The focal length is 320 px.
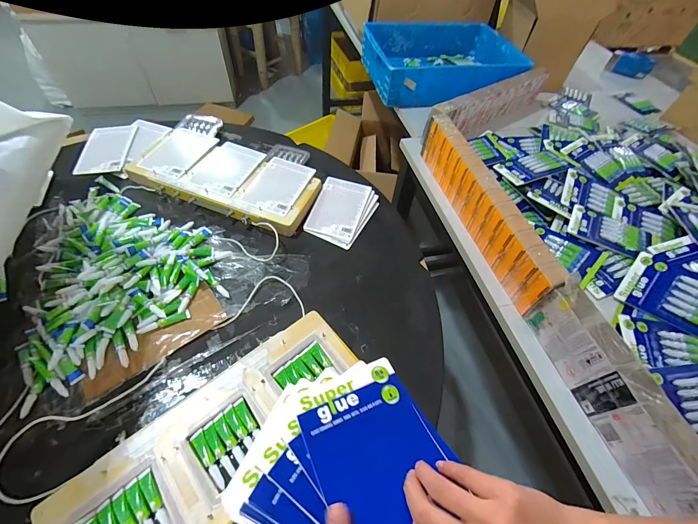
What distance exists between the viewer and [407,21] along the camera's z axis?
115.4 centimetres

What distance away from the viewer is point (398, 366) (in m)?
0.550

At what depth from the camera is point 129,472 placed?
41.2cm

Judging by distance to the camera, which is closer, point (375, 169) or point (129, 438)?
point (129, 438)

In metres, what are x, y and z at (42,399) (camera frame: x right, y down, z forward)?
(-0.455, 0.205, 0.472)

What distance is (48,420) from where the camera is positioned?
1.498ft

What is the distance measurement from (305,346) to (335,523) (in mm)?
296

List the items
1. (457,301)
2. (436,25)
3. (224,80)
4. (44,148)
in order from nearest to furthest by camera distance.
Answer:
1. (44,148)
2. (436,25)
3. (457,301)
4. (224,80)

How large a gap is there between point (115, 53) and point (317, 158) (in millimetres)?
2045

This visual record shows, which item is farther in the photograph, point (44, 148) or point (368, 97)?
point (368, 97)

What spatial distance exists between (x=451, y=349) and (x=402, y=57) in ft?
3.977

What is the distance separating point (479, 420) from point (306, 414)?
110.2 centimetres

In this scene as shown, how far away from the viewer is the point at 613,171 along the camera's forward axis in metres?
0.822

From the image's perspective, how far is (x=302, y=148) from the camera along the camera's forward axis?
0.874m

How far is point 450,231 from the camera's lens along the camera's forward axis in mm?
755

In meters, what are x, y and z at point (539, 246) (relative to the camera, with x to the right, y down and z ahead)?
(0.342, -0.028, 0.569)

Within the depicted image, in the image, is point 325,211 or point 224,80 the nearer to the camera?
point 325,211

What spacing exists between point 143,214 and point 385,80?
79.2cm

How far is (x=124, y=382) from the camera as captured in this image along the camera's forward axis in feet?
1.644

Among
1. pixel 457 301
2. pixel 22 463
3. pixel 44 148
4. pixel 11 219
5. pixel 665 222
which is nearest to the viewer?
pixel 22 463

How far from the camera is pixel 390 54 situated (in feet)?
4.035

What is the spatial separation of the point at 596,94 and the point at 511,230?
3.507ft

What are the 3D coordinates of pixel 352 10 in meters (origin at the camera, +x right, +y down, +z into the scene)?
(0.018, -1.145, 1.450)
